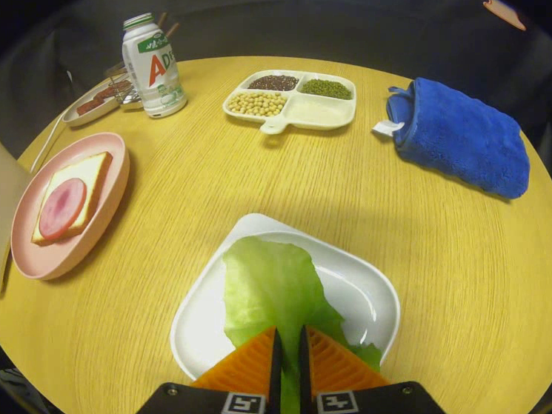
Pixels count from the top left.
Operator: What is the depth value of the surface at <101, 223>? Use millimetres.
Robot: The estimated depth of the surface at <101, 223> from the camera is 184 mm.
Operator: how about the surface at <198, 167>, is it farther than 420 mm from the camera
Yes or no?
Robot: no
Operator: If I'm looking through this camera, how far away is the surface at <378, 324>? Use millimetres.
Robot: From the viewpoint of this photo, the surface at <378, 324> is 143 mm away.
Operator: Say the depth of the surface at <311, 97>. Use millimetres.
Robot: The surface at <311, 97> lies at roughly 270 mm from the camera.
